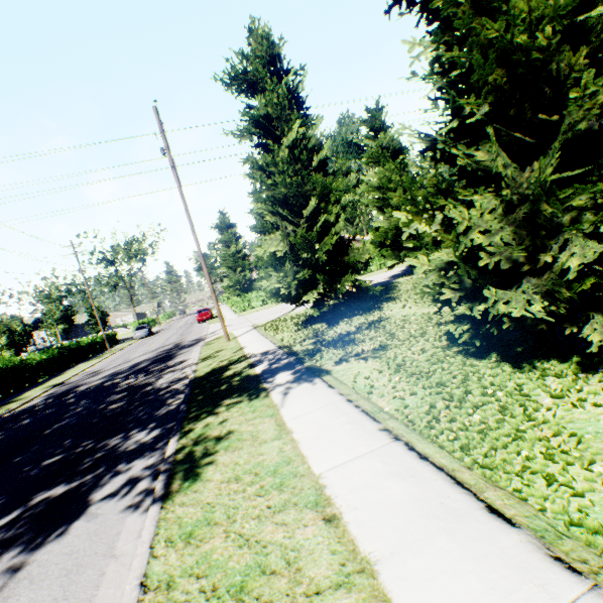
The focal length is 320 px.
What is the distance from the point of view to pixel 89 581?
3.34 metres

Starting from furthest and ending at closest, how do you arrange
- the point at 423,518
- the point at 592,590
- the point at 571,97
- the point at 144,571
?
the point at 571,97
the point at 144,571
the point at 423,518
the point at 592,590

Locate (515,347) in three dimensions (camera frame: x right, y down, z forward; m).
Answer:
(4.08, 0.88, 6.16)

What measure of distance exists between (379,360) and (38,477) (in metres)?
7.56

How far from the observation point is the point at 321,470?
3.93 m

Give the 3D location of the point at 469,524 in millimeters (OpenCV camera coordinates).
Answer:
(1398, 1861, 2666)

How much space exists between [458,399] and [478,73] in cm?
433

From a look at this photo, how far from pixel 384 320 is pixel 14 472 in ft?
35.9

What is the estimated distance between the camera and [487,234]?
171 inches

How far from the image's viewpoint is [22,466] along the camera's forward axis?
23.9ft

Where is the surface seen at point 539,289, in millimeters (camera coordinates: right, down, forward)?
(3079, -148, 4201)

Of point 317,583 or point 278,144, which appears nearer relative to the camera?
point 317,583

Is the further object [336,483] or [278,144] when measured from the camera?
[278,144]

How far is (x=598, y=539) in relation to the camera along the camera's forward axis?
2.30 metres

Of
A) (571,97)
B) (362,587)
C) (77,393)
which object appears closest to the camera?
(362,587)

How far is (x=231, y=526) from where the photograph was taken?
3393mm

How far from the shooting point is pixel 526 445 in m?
3.48

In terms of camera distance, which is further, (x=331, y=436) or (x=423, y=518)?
(x=331, y=436)

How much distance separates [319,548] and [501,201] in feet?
16.7

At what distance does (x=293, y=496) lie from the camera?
3591 millimetres

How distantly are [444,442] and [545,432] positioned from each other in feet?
3.56

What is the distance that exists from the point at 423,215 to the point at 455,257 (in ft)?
4.36

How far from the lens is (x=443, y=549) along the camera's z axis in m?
2.52
